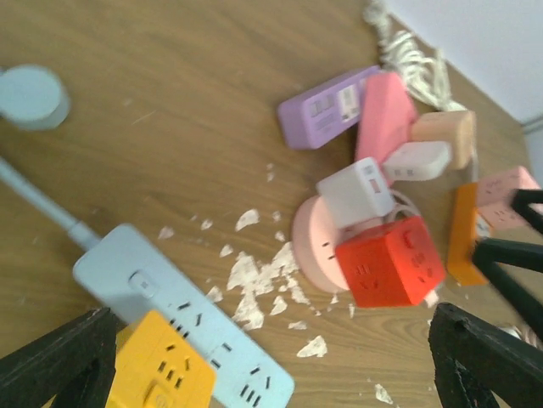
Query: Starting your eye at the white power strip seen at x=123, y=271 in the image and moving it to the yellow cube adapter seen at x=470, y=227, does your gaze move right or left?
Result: right
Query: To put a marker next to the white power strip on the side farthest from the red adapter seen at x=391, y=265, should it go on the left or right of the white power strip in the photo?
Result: left
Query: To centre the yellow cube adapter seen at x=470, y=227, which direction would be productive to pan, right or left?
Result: right
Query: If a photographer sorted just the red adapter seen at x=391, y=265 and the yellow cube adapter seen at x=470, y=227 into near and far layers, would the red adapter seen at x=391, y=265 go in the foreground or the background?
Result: the foreground
